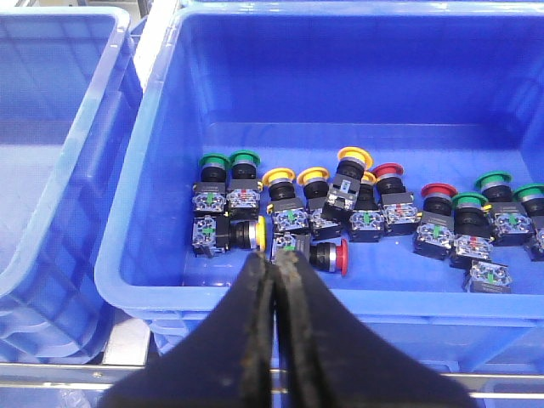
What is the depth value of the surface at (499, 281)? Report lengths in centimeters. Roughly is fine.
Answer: 39 centimeters
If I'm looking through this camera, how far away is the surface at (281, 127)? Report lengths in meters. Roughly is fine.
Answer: 0.54 meters
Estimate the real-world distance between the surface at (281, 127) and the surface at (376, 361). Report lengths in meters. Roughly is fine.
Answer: 0.49 meters
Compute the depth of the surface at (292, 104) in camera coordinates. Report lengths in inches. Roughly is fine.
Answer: 20 inches
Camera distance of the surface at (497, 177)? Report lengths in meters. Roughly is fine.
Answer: 0.46 meters
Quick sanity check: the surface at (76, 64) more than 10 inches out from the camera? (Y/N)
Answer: Y
